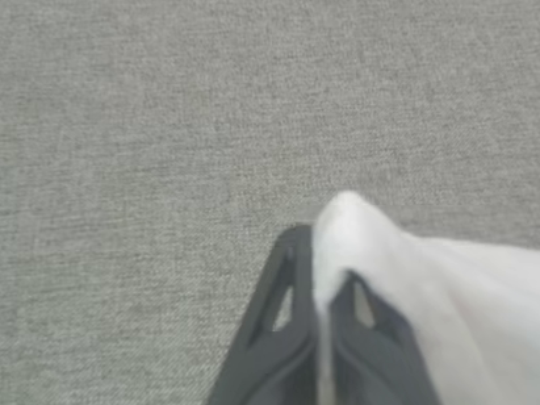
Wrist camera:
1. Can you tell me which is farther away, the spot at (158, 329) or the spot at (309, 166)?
The spot at (309, 166)
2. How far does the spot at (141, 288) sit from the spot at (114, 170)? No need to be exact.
~43 mm
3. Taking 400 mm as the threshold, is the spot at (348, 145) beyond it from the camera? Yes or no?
No
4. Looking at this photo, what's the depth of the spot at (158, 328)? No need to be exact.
~174 mm
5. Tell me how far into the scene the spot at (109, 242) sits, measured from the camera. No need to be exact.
~190 mm
